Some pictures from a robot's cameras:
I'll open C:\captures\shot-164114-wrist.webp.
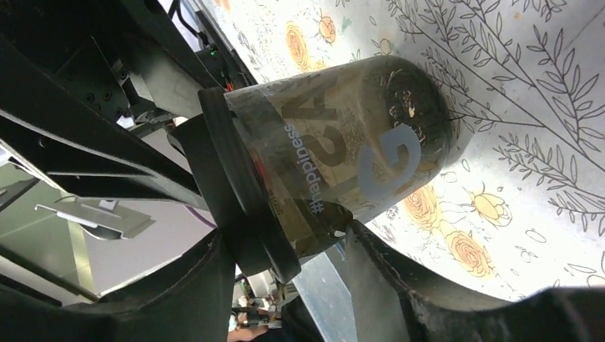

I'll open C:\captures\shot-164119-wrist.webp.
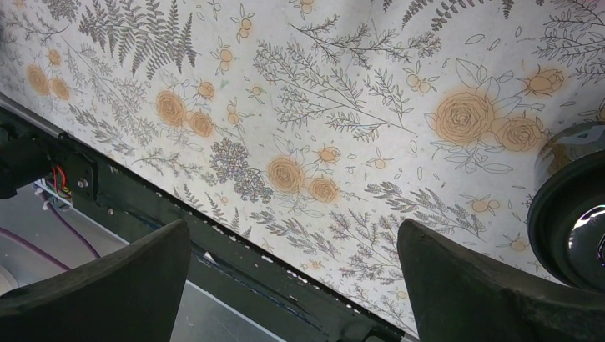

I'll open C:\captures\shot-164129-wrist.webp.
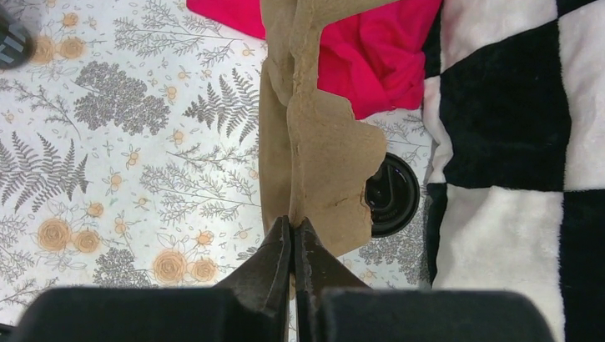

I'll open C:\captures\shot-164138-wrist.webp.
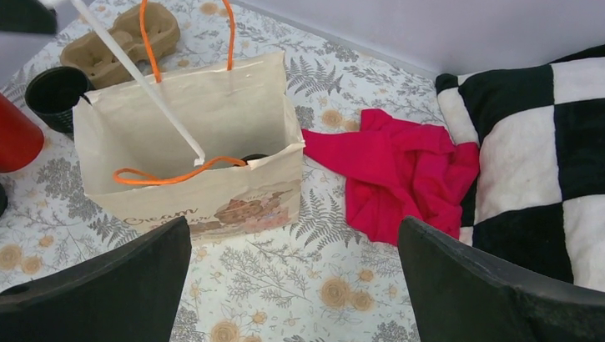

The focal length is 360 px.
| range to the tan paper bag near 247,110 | 46.2 cm |
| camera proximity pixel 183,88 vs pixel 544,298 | Pixel 544,298 |
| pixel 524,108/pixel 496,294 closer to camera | Pixel 496,294 |
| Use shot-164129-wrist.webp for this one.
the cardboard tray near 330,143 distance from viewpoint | 14.4 cm |
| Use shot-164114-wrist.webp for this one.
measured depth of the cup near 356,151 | 13.3 cm |
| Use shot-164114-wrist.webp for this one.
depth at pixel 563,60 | 10.8 cm |
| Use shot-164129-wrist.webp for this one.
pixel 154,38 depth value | 47.1 cm |
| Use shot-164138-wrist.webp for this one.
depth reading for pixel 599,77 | 50.4 cm |
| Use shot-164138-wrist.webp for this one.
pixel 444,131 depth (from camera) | 61.2 cm |
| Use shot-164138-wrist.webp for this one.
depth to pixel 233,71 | 39.2 cm |
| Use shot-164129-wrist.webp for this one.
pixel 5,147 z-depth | 44.0 cm |
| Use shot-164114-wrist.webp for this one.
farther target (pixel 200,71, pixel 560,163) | Pixel 200,71 |
